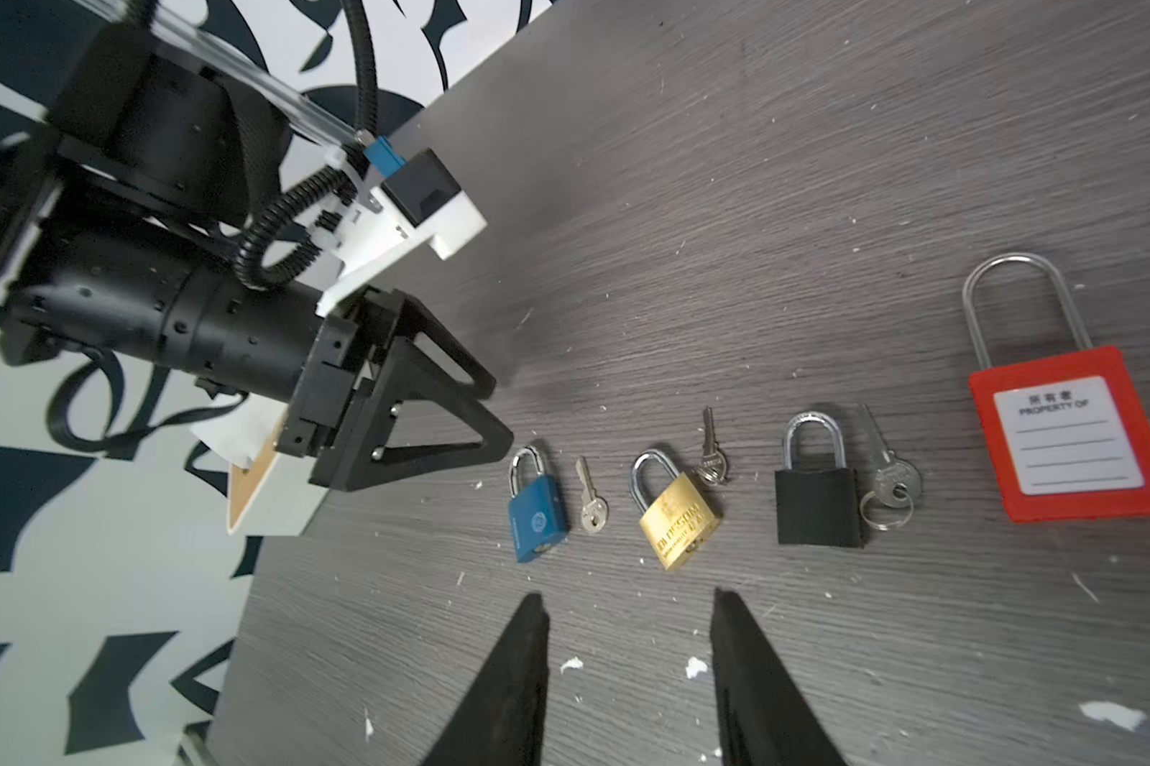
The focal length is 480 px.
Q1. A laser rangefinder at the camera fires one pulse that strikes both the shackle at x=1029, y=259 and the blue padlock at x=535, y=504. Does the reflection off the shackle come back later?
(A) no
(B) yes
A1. (A) no

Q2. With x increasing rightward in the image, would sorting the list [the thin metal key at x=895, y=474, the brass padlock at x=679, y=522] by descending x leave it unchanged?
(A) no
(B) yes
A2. (B) yes

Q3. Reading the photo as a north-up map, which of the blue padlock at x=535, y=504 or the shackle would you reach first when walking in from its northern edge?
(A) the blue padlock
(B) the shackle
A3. (B) the shackle

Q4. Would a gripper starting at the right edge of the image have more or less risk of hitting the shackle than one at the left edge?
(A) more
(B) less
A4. (A) more

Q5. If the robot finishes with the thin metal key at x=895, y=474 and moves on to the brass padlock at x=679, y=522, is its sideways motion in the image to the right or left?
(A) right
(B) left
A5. (B) left

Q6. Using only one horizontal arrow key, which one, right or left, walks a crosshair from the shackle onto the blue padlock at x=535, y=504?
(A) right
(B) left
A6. (B) left

